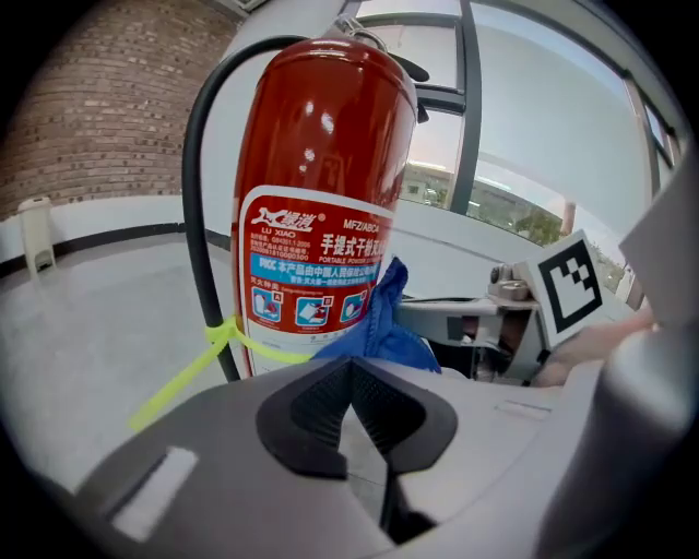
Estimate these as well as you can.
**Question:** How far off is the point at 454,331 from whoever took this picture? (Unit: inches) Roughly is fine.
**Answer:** 5 in

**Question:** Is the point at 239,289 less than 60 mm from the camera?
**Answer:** no

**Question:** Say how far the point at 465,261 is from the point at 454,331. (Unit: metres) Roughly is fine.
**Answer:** 0.44 m

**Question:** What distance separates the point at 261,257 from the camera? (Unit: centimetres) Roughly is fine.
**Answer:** 8 cm

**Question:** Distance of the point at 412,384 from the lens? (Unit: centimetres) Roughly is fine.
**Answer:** 6 cm

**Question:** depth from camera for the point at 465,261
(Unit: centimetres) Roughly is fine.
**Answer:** 45 cm

